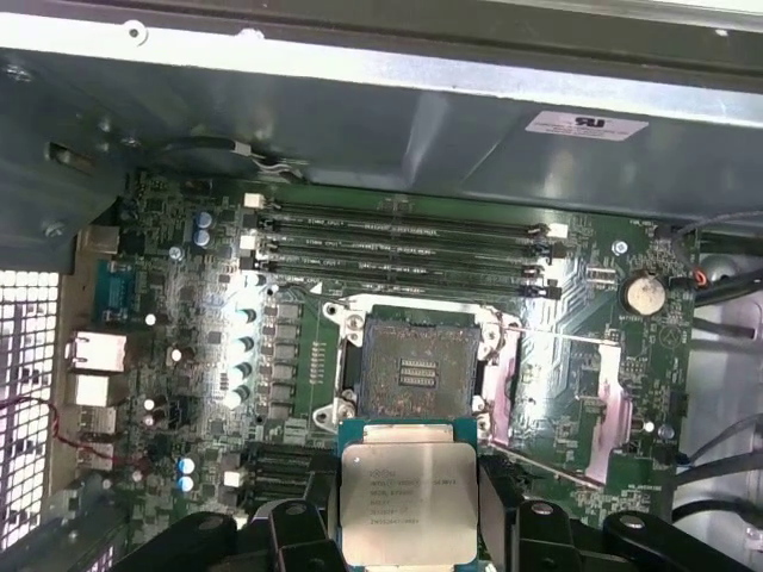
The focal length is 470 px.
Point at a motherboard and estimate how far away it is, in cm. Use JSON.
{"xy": [284, 310], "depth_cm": 23.9}
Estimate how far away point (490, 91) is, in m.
0.10
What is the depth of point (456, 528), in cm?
14.2
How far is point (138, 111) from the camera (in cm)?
16.2
